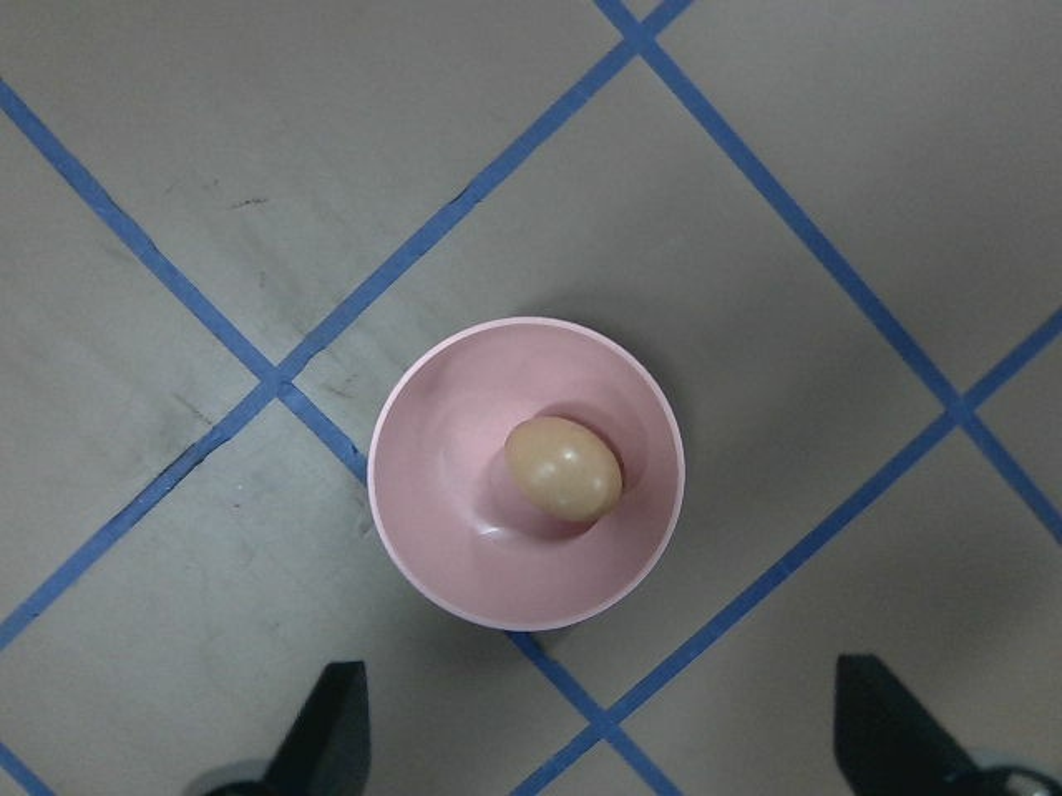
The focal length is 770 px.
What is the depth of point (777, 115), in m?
0.370
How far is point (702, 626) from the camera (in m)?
0.393
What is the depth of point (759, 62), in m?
0.368
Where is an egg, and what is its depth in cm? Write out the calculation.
Pixel: (566, 471)
Edges: (520, 425), (607, 512)
Span in the image = √((607 - 520)² + (512 - 425)²) = 123 px
Actual span ≈ 5.6 cm
Depth = focal length · actual span / span in the image = 770 · 5.6 / 123 = 35.1 cm
